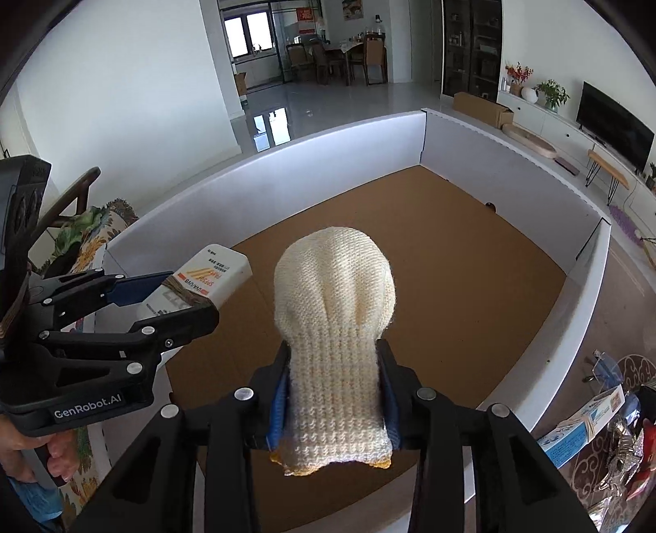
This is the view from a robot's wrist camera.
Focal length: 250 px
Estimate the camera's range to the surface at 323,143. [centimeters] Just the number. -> 25.1
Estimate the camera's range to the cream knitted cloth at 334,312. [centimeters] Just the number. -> 9.6
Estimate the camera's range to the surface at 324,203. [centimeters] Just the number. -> 31.9
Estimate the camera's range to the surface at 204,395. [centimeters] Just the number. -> 18.3
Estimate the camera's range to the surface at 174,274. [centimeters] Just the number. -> 14.8
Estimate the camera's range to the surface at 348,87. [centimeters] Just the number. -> 302.7
